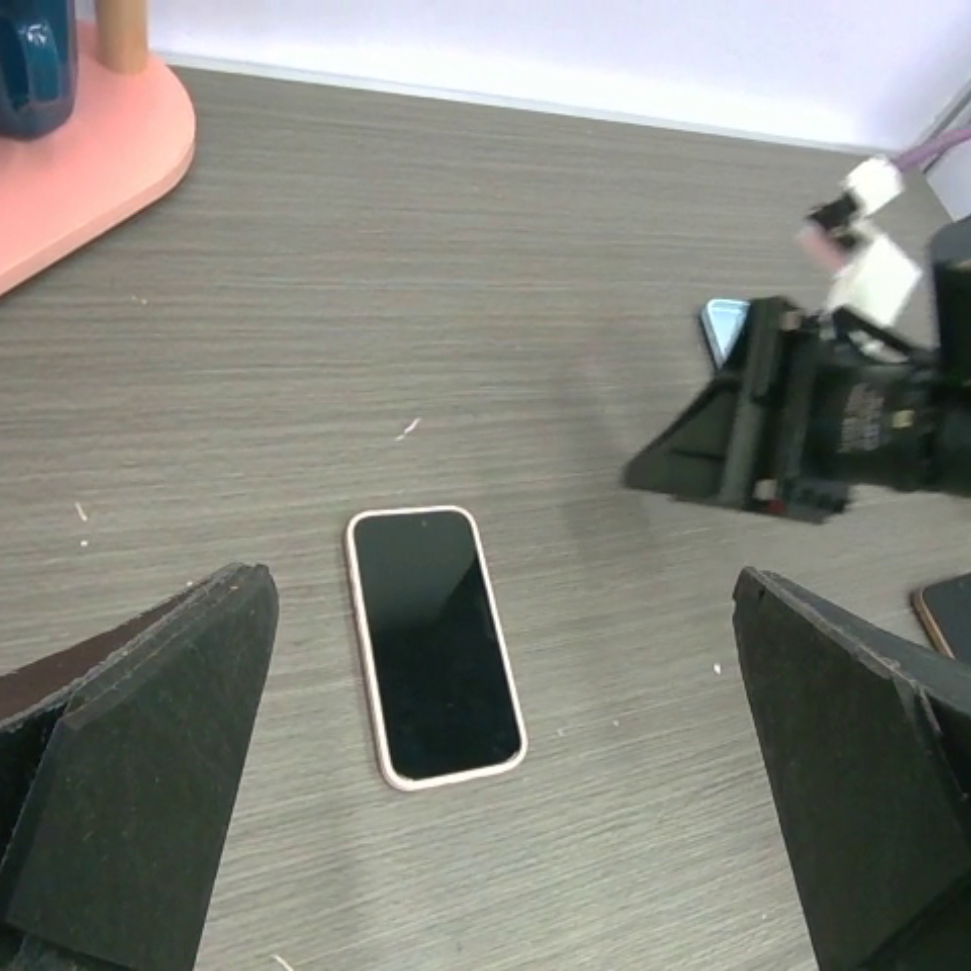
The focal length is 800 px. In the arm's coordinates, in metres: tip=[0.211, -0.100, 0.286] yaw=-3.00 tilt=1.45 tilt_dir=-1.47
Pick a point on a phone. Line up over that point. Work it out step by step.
Phone: pixel (435, 666)
Spot straight below the gripper: (322, 826)
Offset right in the picture ≈ 0.047 m
Offset up in the picture ≈ 0.079 m
Picture right, in the arm's axes = (cos(yaw), sin(yaw)) = (cos(-3.00), sin(-3.00)) = (-0.990, -0.141)
Picture up, in the arm's axes = (-sin(yaw), cos(yaw)) = (0.141, -0.990)
Move = offset right × picture right + offset up × picture up = 0.047 × (-0.990, -0.141) + 0.079 × (0.141, -0.990) = (-0.035, -0.085) m
Target = tip + move = (0.211, -0.100) + (-0.035, -0.085) = (0.176, -0.185) m
Distance to move = √((-0.035)² + (-0.085)²) = 0.092 m
Lined up before the move (within 0.02 m)? 0.092 ≥ 0.02, so no
